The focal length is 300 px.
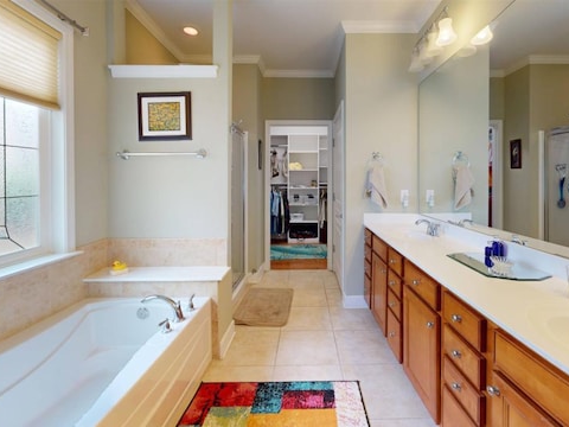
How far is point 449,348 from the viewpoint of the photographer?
127cm

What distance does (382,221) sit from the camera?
116 inches

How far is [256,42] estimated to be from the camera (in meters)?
3.40

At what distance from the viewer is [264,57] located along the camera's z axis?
3.79 metres

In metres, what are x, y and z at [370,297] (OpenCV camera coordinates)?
(0.81, 0.78, 2.72)

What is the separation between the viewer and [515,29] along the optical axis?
1635 millimetres

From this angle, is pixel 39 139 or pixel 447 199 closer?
pixel 39 139

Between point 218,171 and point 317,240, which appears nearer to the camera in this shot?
point 218,171

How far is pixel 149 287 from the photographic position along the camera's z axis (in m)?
2.19

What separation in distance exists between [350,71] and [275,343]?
2.63m

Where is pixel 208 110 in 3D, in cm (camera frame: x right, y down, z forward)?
(-59, -81, 240)

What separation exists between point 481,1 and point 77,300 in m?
3.45

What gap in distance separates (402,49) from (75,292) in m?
3.47

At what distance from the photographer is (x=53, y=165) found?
2.04 meters

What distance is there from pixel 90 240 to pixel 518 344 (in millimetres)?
2582

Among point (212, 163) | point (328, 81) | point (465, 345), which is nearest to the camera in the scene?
point (465, 345)

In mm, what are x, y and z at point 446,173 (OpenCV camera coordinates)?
(1388, -338, 2432)

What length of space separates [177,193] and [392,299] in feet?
6.01

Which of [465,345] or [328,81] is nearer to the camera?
[465,345]

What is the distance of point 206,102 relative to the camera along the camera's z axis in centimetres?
240

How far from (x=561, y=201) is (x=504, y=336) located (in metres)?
0.90

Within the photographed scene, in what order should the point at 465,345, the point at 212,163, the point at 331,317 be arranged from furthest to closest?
the point at 331,317 → the point at 212,163 → the point at 465,345

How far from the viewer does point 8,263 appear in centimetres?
180
